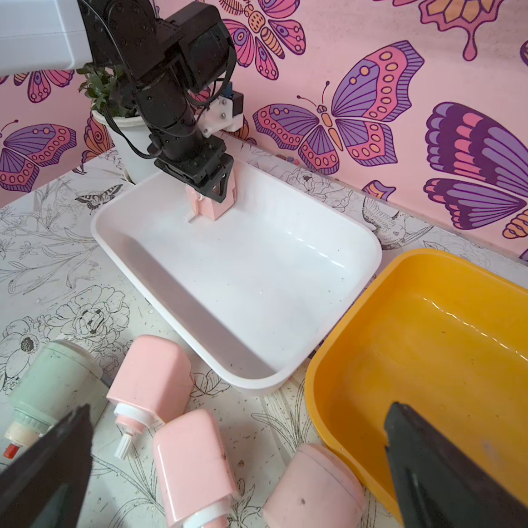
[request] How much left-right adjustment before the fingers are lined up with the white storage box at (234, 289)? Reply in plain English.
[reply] Around 0.9cm to the left.
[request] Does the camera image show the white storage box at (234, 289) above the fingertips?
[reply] Yes.
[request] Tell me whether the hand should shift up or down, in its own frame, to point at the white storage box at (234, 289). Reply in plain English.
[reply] You'd move down.
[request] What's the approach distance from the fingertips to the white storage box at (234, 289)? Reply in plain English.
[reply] Something like 30.1cm.
